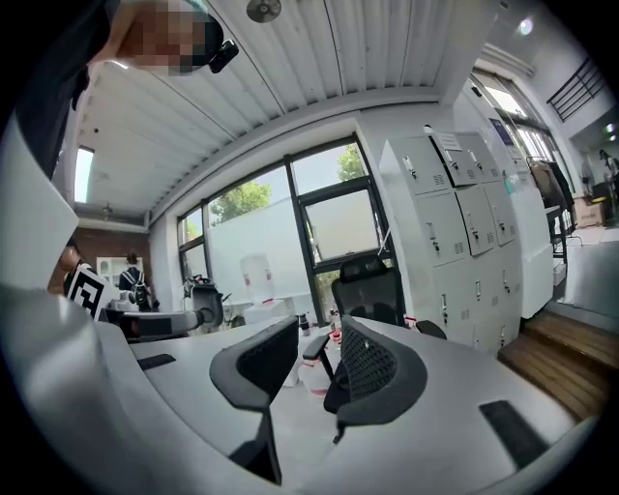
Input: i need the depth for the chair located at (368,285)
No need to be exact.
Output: 100 cm.
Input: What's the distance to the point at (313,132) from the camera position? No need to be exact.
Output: 147 cm.
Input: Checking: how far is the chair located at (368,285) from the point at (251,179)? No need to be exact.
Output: 207 cm.
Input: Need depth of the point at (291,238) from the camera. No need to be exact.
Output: 176 cm.
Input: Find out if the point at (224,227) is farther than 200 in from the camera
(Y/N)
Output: N.
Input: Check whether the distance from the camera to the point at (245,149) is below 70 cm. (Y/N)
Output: N.
